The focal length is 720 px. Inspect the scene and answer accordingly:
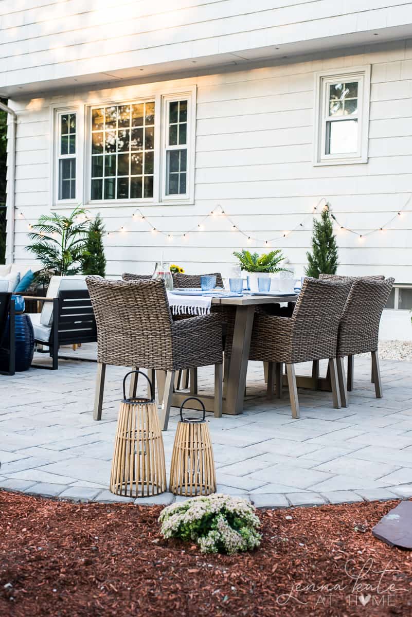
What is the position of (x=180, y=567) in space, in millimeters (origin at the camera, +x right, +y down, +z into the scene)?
(-79, 807, 2248)

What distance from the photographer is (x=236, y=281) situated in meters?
5.04

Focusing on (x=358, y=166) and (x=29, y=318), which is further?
(x=358, y=166)

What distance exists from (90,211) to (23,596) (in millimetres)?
9256

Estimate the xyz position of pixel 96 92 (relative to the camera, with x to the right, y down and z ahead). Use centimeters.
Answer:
(-163, -323, 1080)

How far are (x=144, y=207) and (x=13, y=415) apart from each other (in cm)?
611

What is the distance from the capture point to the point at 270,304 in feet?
18.3

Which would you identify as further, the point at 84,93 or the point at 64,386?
the point at 84,93

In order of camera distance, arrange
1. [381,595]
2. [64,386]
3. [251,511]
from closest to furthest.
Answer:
[381,595] < [251,511] < [64,386]

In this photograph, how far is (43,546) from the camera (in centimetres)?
238

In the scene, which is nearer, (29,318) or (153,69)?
(29,318)

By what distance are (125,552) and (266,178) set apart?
736 cm

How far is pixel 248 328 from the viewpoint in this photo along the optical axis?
4.71 meters

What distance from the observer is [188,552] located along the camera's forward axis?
237 cm

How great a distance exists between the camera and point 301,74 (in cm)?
888

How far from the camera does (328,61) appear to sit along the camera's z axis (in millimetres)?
8656

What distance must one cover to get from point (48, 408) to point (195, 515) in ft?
8.56

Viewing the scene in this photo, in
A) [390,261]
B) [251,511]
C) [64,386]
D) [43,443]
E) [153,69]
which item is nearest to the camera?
[251,511]

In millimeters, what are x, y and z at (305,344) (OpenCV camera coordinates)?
(655, 235, 4734)

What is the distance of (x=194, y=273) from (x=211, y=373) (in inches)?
135

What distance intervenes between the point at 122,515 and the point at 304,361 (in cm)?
224

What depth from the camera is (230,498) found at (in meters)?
2.57

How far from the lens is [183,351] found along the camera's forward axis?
430 centimetres
